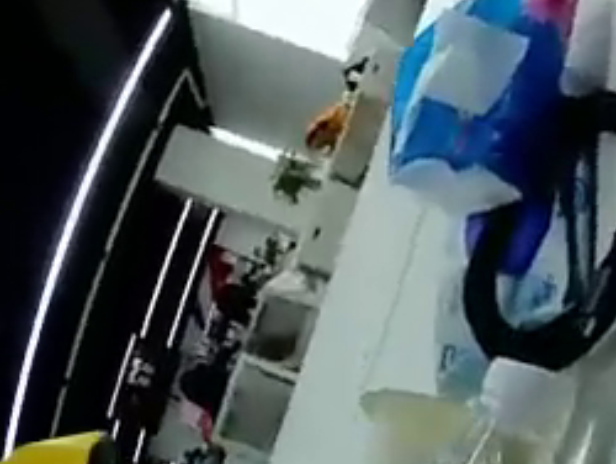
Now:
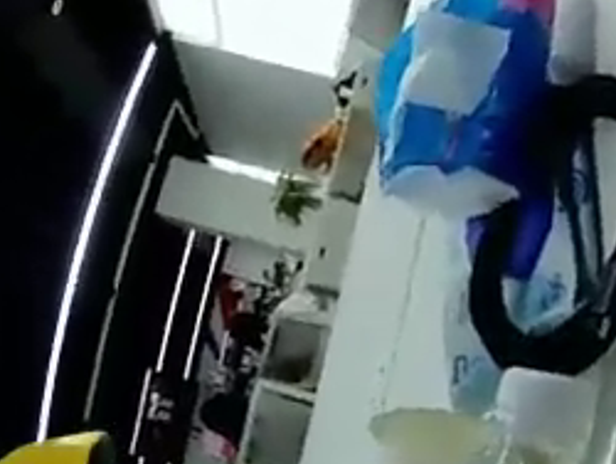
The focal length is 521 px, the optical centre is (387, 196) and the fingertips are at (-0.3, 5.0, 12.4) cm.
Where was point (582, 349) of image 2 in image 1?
[567, 346]
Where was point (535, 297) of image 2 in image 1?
[527, 294]
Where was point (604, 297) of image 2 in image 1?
[592, 299]
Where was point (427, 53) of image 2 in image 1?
[447, 51]
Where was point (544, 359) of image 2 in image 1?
[531, 353]
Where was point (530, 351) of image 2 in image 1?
[519, 345]
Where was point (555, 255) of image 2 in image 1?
[550, 257]
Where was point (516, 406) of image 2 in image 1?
[501, 394]
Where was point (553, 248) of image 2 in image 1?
[548, 249]
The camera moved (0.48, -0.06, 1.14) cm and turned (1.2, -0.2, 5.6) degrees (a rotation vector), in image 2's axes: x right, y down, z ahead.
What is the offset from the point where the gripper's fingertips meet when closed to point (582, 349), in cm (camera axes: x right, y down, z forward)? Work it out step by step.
In image 1: (567, 346)
Lens distortion: too large to triangulate
Estimated depth ~ 16.8 cm
Right of the camera ~ 6.8 cm
Down from the camera ~ 5.3 cm
From the fingertips = (right, down, depth) - fingertips = (6.8, 5.3, 16.8) - (-0.3, 5.0, 12.4) = (7.1, 0.3, 4.4) cm
If I closed now, would that point be between the fingertips? no
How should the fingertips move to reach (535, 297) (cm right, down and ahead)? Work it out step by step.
In image 1: (527, 294)
Lens distortion: small
Corrected for the turn = (527, 294) rotated by (-1.2, 0.2, -5.6) degrees = (539, 291)
Disparity in y = 291 - 297 = -6 px, too small to triangulate
Estimated depth ~ 22.6 cm
Right of the camera ~ 6.7 cm
Down from the camera ~ 4.6 cm
From the fingertips = (right, down, depth) - fingertips = (6.7, 4.6, 22.6) - (-0.3, 5.0, 12.4) = (7.0, -0.4, 10.2) cm
If I closed now, would that point be between the fingertips? no
